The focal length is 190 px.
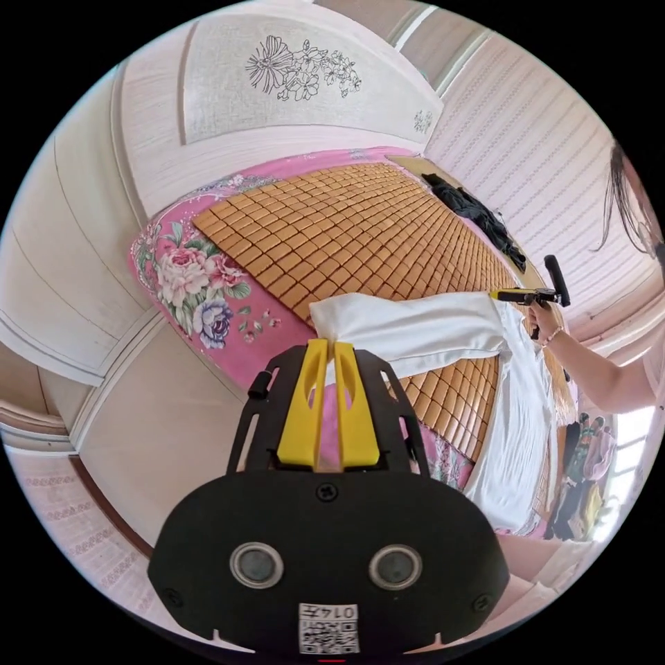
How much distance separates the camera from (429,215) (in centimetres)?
61.1

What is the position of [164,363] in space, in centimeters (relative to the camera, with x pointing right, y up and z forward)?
(-84.4, -12.1, 73.8)

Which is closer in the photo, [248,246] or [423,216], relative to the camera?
[248,246]

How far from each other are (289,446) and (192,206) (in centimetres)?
51.2

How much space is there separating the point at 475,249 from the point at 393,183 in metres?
0.439

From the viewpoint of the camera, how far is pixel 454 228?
2.156ft

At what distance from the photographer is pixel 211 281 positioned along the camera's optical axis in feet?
0.899

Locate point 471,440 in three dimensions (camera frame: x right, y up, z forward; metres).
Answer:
(0.284, -0.213, 0.316)

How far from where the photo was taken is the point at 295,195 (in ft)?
1.330

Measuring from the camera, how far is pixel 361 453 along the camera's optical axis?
6.2cm

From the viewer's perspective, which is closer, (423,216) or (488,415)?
(488,415)

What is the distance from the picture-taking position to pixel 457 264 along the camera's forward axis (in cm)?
52.5

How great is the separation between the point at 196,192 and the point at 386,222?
498 millimetres

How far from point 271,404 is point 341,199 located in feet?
1.783

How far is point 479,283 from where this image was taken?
53.8 centimetres

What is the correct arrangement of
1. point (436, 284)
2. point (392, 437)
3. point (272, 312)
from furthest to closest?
point (436, 284), point (272, 312), point (392, 437)

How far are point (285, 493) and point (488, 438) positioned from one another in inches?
18.82

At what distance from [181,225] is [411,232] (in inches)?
22.89

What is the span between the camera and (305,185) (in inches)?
16.79

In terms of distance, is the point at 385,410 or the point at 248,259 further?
the point at 248,259

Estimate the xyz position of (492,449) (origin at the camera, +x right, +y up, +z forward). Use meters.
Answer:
(0.361, -0.254, 0.316)

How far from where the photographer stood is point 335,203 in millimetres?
427

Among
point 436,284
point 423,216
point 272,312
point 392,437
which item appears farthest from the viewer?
point 423,216
